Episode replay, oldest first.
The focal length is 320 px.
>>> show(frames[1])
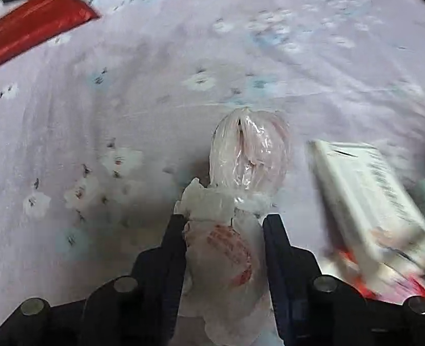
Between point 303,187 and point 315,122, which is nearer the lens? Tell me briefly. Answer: Closer: point 303,187
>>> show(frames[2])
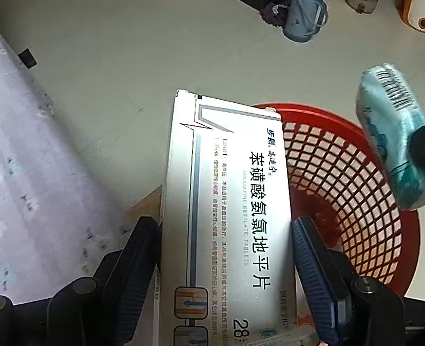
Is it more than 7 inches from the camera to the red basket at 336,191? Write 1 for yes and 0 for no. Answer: 1
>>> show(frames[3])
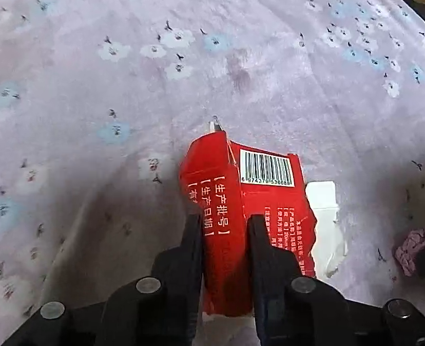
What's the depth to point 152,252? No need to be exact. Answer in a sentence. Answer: The depth is 6 inches.
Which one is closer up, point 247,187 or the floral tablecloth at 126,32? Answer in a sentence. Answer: Point 247,187 is closer to the camera.
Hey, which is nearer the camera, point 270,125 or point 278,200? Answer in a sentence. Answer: Point 278,200 is nearer the lens.
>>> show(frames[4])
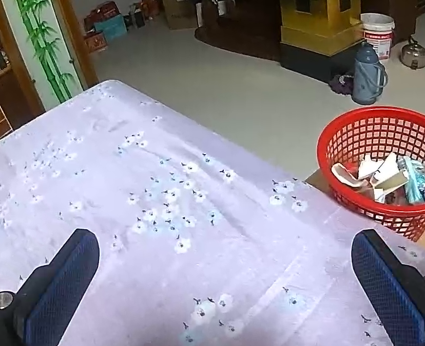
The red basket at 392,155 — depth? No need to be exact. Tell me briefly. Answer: Roughly 12 inches from the viewpoint.
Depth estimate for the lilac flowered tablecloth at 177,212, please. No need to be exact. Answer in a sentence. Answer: I'd estimate 16 inches.
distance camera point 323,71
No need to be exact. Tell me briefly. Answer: 79 inches, roughly.
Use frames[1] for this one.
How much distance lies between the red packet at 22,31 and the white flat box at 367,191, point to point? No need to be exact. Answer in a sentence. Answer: That's roughly 14 inches.
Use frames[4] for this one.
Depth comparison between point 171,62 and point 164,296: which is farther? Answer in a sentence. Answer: Point 171,62 lies farther out.
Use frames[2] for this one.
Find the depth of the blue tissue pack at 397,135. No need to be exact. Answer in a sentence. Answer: I'd say 5 inches.
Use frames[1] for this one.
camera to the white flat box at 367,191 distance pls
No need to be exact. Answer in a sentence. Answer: Its depth is about 7 inches.
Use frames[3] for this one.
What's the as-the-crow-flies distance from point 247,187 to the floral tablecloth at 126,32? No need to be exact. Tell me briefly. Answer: Close to 7 inches.
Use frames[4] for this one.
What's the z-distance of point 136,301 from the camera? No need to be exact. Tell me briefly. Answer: Looks like 12 inches.
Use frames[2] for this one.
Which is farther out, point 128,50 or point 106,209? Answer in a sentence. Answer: Point 128,50 sits farther back.
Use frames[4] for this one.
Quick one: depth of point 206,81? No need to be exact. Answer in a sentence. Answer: It's about 93 inches away.
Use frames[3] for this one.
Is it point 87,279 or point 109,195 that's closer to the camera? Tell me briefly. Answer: Closer: point 87,279
